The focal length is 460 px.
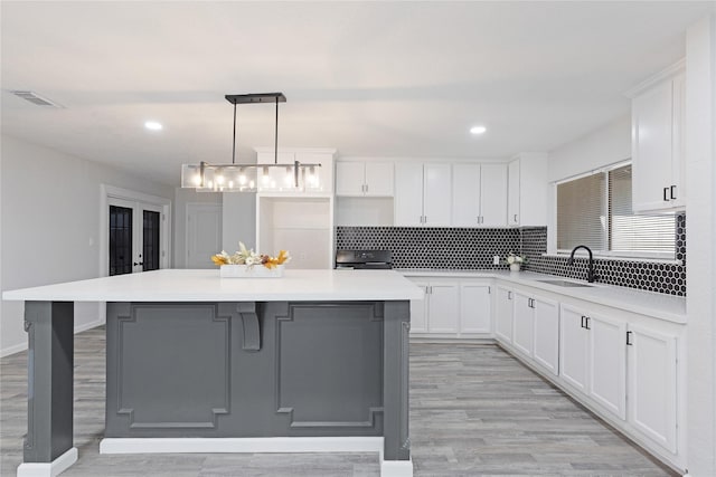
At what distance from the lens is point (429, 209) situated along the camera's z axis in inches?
224

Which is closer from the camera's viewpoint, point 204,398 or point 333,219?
point 204,398

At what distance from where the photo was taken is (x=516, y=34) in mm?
2354

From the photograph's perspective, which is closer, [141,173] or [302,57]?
[302,57]

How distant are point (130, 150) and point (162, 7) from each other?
3517 mm

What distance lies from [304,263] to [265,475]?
10.8ft

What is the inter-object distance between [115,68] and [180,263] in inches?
241

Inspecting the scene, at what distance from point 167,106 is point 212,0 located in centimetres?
173

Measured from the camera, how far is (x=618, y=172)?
13.4 ft

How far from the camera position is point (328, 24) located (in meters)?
2.26

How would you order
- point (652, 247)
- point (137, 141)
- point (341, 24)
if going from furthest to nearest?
point (137, 141) > point (652, 247) > point (341, 24)

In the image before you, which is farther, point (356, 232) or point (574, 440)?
point (356, 232)

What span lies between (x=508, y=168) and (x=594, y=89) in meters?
2.56

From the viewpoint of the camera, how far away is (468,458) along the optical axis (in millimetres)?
2561

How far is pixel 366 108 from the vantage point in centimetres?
359

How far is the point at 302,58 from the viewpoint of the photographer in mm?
2674

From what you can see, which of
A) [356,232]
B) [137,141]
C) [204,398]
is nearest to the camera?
[204,398]

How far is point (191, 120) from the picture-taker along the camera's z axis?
13.0 ft

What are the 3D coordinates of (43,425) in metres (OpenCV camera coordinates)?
(-1.62, 0.96, 2.34)

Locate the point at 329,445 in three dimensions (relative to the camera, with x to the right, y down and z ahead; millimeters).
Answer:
(-166, 1204, 2652)

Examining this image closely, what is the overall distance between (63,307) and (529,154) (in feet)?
15.6

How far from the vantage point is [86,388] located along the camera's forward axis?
146 inches

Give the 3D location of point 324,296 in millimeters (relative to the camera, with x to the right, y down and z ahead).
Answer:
(-166, 293, 2295)
